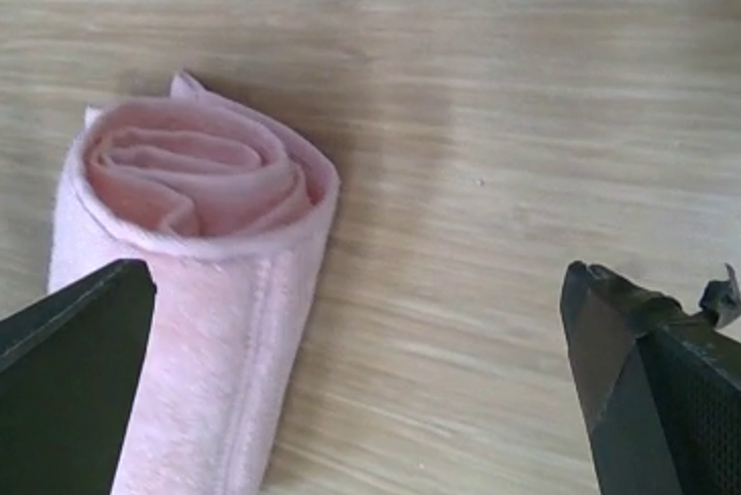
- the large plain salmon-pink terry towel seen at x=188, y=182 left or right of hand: left
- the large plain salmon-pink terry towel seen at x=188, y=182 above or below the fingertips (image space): above
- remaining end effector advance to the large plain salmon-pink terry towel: 7 centimetres
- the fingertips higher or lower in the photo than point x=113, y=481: higher
